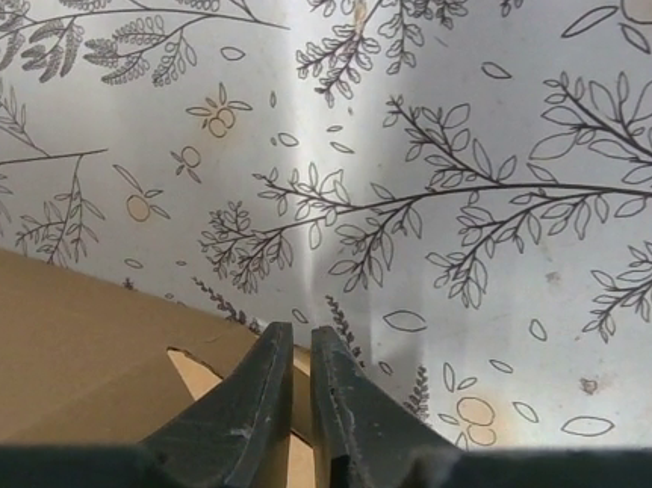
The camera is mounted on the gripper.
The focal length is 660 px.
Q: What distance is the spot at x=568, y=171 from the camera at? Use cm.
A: approximately 12.5cm
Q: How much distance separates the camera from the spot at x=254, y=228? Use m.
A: approximately 0.167m
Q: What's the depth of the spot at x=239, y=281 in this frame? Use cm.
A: approximately 17.6cm
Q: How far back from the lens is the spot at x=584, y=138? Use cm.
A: approximately 12.2cm
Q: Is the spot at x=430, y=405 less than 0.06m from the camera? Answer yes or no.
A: no
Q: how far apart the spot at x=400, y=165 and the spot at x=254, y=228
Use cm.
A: approximately 4.5cm
